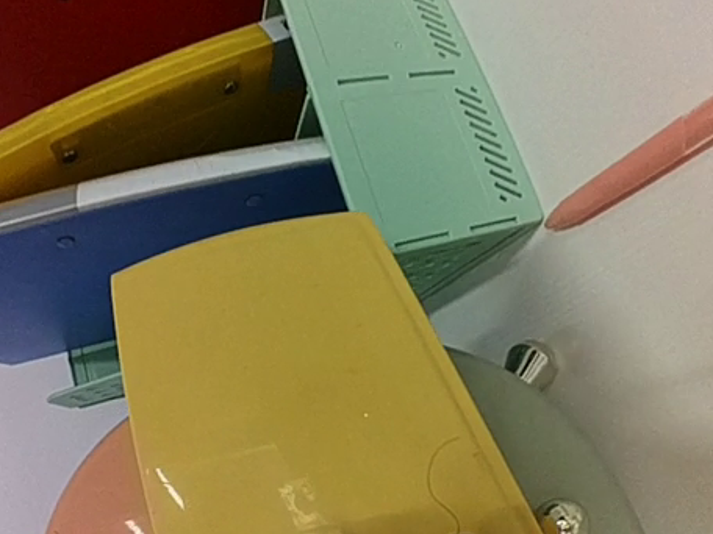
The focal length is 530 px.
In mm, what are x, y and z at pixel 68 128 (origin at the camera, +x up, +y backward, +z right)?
(63, -211, -130)

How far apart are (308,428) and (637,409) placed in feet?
0.513

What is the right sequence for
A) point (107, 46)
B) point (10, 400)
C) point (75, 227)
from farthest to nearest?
1. point (10, 400)
2. point (107, 46)
3. point (75, 227)

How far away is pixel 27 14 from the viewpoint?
9.78 inches

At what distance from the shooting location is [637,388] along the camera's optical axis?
195 mm

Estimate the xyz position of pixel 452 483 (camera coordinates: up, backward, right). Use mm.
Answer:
(-47, -108, 21)

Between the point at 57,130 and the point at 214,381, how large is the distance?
160mm

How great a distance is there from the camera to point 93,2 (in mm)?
264

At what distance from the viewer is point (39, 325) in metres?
0.291

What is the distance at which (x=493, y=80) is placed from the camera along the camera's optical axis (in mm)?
244

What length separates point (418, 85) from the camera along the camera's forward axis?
239mm

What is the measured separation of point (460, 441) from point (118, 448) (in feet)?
0.445

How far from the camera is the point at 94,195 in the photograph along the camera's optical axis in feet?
0.636

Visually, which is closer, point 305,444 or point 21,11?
point 305,444

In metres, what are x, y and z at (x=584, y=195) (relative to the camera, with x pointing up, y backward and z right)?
(0.029, -0.196, 0.089)

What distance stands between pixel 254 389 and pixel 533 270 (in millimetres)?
173

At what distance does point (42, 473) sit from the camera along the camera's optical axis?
43.7 centimetres

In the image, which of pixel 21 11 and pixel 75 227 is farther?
pixel 21 11

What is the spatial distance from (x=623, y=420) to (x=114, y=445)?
0.211 m

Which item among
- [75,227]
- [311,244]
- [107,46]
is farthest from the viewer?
[107,46]

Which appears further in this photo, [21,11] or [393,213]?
[21,11]

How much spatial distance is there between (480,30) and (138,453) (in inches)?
9.24

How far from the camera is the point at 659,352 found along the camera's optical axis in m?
0.181
